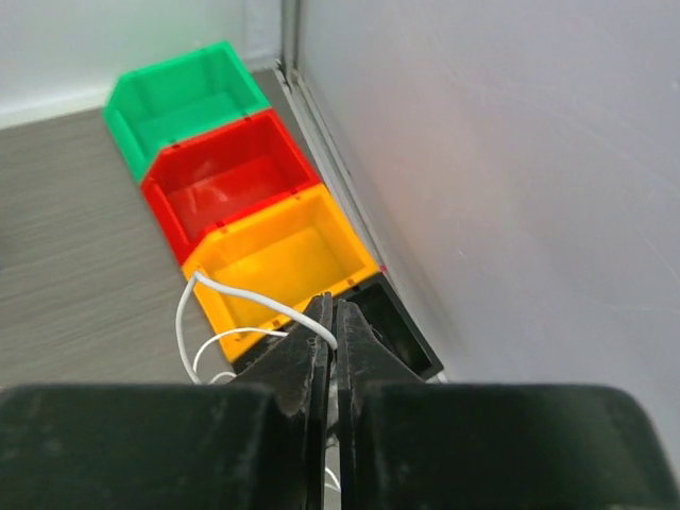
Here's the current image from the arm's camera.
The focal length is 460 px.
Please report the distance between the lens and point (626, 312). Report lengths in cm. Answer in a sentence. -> Point (626, 312) has a depth from the camera of 29.0 cm.
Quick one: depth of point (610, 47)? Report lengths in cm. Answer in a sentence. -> Point (610, 47) lies at roughly 24.4 cm from the camera.
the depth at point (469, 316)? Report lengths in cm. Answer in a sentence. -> The distance from the camera to point (469, 316) is 48.2 cm.
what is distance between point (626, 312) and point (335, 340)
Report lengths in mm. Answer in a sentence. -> The estimated distance from point (335, 340) to point (626, 312) is 262 mm.
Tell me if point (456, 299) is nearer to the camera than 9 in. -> No.
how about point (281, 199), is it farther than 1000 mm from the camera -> No.
